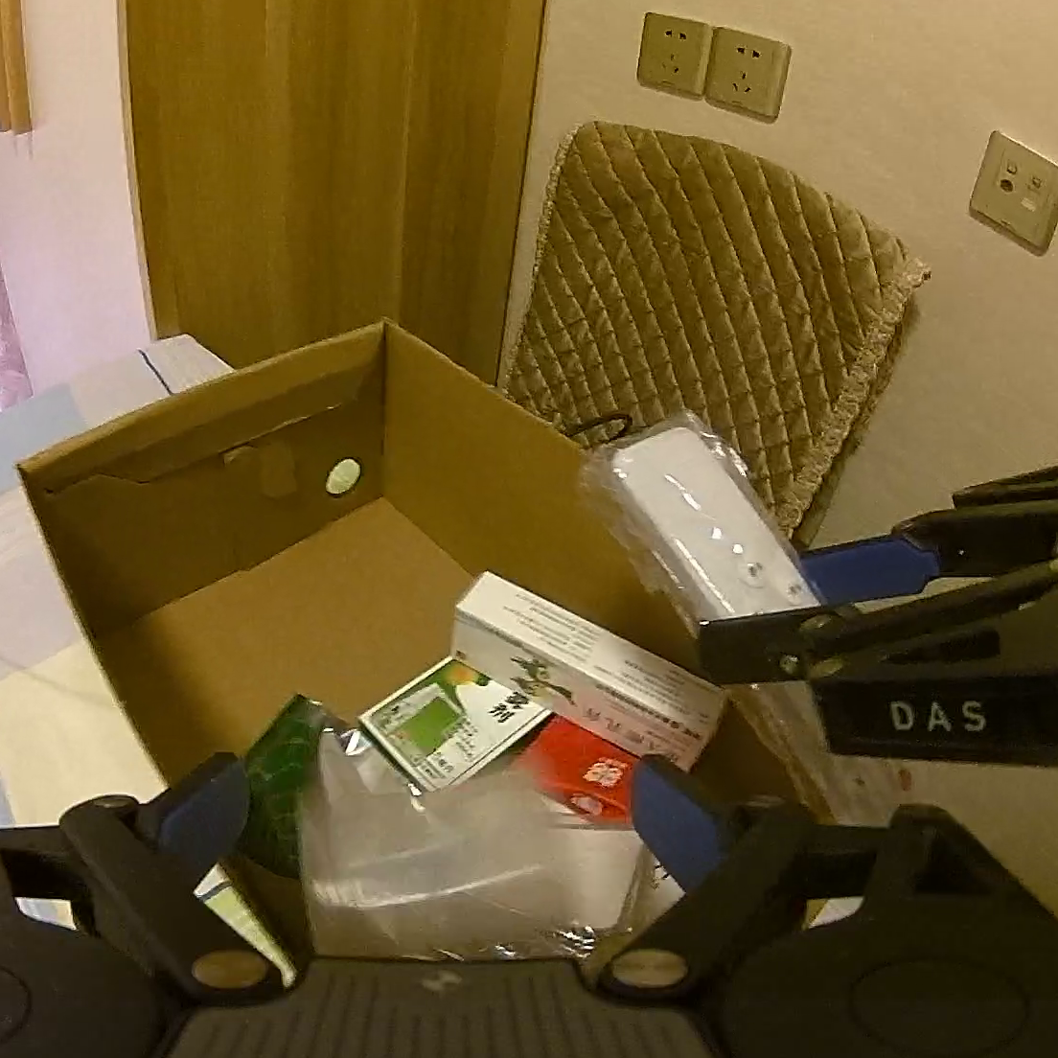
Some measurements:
(1) To get to the white carton at pixel (586,674) in this view, which way must the cardboard box at pixel (229,587) slide, left or right?
Solution: right
(2) Would a finger opening of 24 millimeters be too small for the white carton at pixel (586,674)? Reply YES or NO.
Solution: YES.
